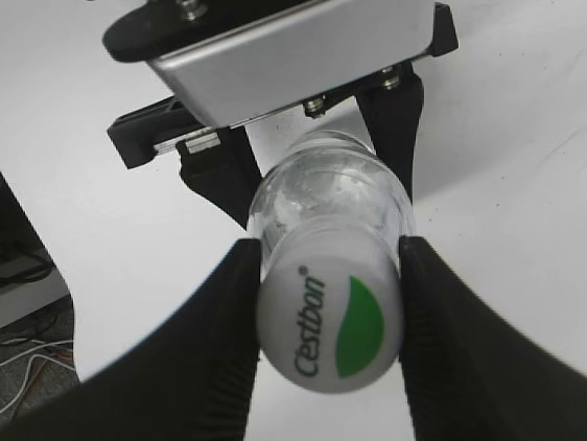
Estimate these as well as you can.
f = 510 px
[request] How much is the width of the white cap? No need to be exact.
[reply] 28 millimeters
[request] Guess how far the white cap is from the lens. No need to be exact.
[reply] 97 millimeters
